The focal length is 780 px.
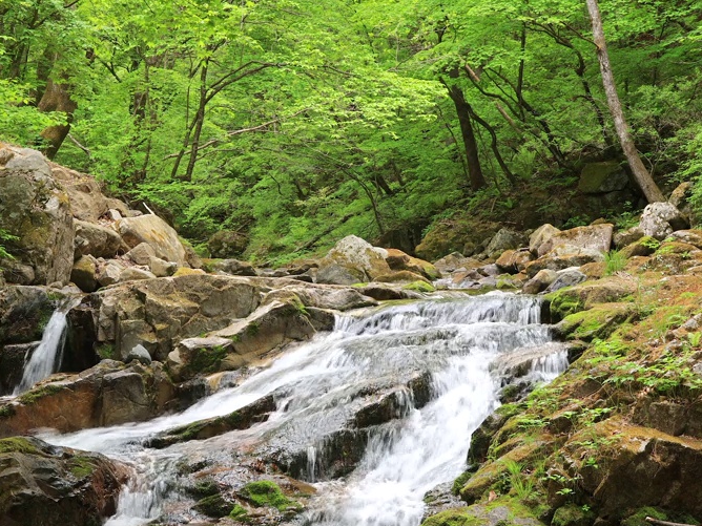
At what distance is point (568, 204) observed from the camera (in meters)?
20.6

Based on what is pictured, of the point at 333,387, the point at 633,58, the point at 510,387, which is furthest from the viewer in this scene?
the point at 633,58

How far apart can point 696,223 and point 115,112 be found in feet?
50.7

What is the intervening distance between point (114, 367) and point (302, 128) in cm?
919

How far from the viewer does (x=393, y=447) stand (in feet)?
28.7

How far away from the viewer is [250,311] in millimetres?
14612

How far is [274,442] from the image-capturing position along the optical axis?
9.13 metres

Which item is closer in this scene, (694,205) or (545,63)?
(694,205)

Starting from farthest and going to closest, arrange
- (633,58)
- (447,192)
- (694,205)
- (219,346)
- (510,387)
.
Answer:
(447,192), (633,58), (694,205), (219,346), (510,387)

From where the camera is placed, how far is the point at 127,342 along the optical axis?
13.7m

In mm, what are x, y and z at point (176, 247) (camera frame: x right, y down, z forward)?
(-4580, -404, 20458)

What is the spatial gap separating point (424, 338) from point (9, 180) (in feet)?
33.0

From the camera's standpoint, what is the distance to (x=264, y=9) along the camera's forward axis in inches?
670

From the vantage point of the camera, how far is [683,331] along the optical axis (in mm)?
7921

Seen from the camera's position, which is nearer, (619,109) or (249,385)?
(249,385)

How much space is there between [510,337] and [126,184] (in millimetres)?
15402

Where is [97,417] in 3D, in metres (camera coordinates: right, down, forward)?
(-3.67, 2.24, 11.23)

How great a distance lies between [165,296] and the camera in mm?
14253

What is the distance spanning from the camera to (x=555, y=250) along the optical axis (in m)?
16.8

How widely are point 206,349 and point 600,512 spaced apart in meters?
7.74

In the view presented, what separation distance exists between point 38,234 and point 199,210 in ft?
38.0

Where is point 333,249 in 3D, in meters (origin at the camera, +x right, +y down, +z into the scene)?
(-0.43, -0.33, 19.27)

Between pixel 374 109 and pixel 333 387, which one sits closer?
pixel 333 387
